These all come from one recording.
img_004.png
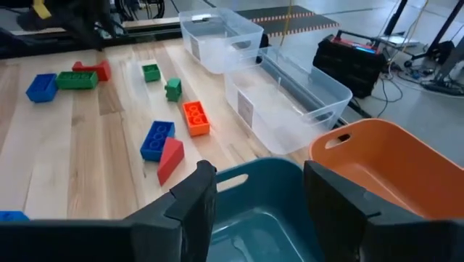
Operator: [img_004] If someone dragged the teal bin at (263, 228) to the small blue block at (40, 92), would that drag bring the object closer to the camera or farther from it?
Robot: farther
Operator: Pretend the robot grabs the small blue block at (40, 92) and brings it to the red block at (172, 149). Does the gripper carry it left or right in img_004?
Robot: right
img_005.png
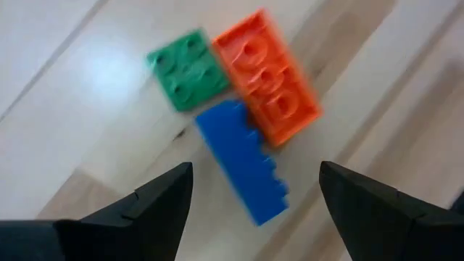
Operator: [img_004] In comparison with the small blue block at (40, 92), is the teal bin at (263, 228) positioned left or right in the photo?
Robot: right
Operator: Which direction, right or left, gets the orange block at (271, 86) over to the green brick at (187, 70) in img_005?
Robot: left
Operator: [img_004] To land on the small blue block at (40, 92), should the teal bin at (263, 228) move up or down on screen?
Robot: up
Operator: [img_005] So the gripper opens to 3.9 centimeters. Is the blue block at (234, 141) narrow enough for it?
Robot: yes
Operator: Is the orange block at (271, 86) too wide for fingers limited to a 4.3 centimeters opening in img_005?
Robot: no
